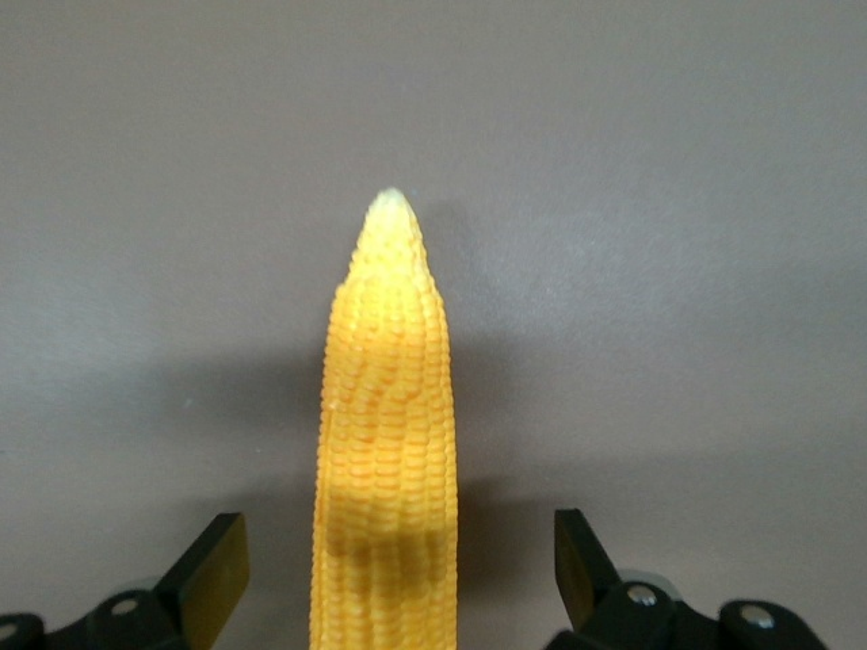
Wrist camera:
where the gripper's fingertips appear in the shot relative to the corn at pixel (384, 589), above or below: above
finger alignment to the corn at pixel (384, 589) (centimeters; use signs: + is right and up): (-1, -2)
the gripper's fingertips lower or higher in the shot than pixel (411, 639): higher
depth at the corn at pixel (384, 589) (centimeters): 16
